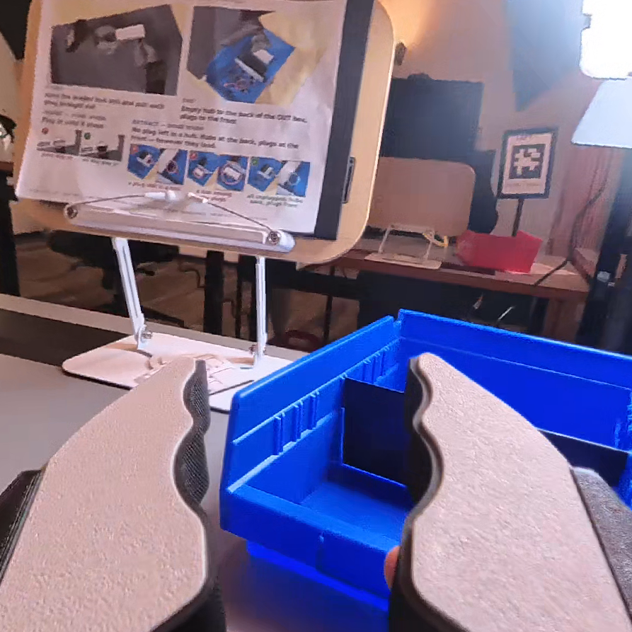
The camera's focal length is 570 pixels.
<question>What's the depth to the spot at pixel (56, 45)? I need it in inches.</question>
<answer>22.3</answer>
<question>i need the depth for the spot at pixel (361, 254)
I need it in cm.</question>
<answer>183.8</answer>
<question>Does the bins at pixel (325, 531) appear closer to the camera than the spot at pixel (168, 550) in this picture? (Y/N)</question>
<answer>N</answer>
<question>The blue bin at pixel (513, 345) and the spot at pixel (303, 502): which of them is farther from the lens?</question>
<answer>blue bin at pixel (513, 345)</answer>
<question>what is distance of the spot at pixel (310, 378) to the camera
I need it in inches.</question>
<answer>14.9</answer>
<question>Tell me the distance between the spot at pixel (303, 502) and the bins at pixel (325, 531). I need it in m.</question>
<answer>0.114</answer>
